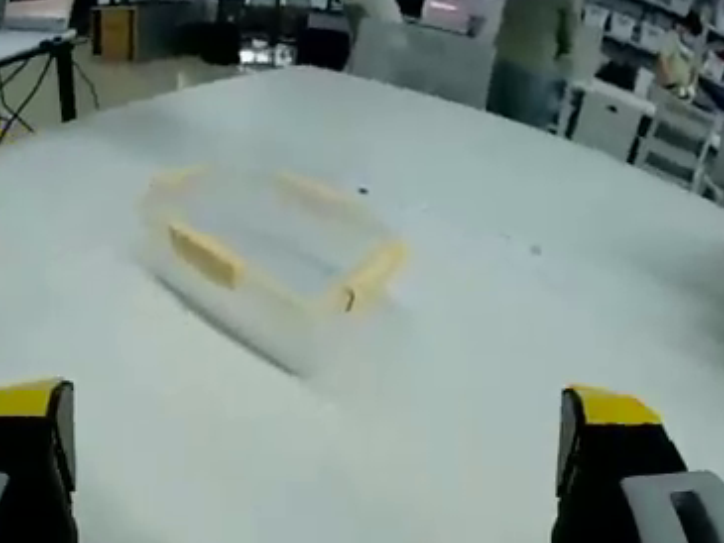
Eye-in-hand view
Q: depth from camera for point (22, 230)
In m, please. Digits only.
A: 0.312
Q: What is the distance between the camera and point (356, 377)? In m, please. Digits only.
A: 0.273
Q: What's the distance to point (50, 442) from the camera position? In m, please. Digits only.
A: 0.067
